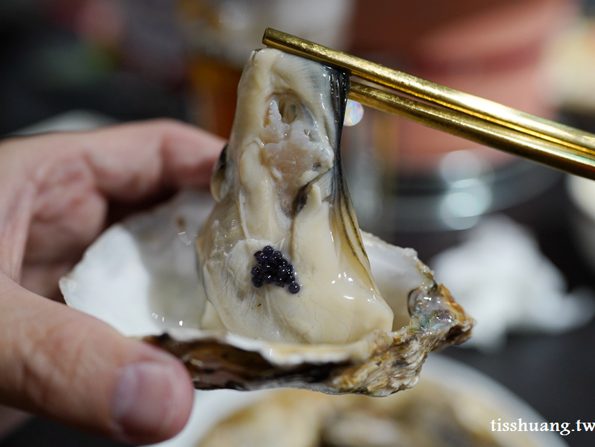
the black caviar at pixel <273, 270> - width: 1.0 centimetres
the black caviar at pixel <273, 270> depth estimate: 18.5 centimetres
